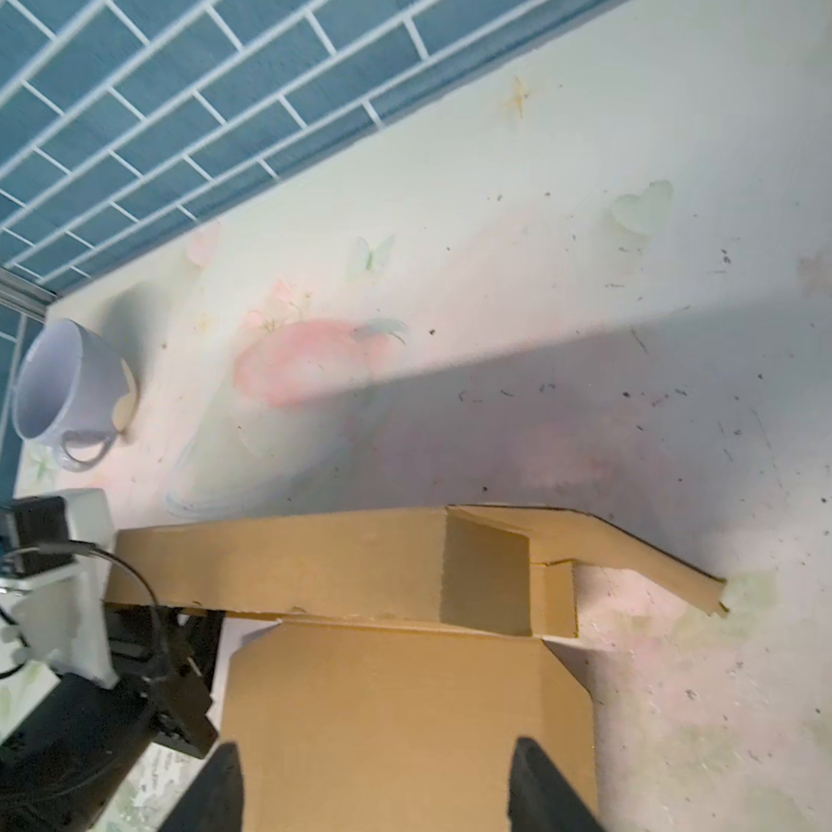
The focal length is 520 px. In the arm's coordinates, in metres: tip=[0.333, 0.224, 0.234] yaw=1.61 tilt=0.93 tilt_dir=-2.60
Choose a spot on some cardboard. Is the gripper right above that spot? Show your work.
Cardboard: at (373, 723)
Going straight down, the gripper lands at: (591, 689)
Gap right in the picture ≈ -0.133 m
Gap up in the picture ≈ -0.022 m
Picture right, in the arm's axes = (cos(yaw), sin(yaw)) = (cos(1.61), sin(1.61)) = (-0.039, 0.999)
Picture up, in the arm's axes = (-sin(yaw), cos(yaw)) = (-0.999, -0.039)
Move = gap right × picture right + gap up × picture up = -0.133 × (-0.039, 0.999) + (-0.022) × (-0.999, -0.039) = (0.027, -0.132) m
Goal = tip + move = (0.333, 0.224) + (0.027, -0.132) = (0.360, 0.092) m
Length of the move = √(0.027² + (-0.132)²) = 0.135 m
Lined up (within 0.02 m)? 0.135 ≥ 0.02, so no
